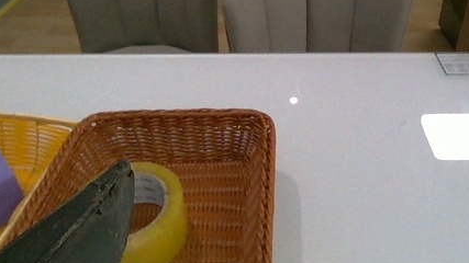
* **fingertip-to-tape lateral offset:** 12.5 cm left.
* **the tape depth along approach from the gripper tips:** 19.9 cm.
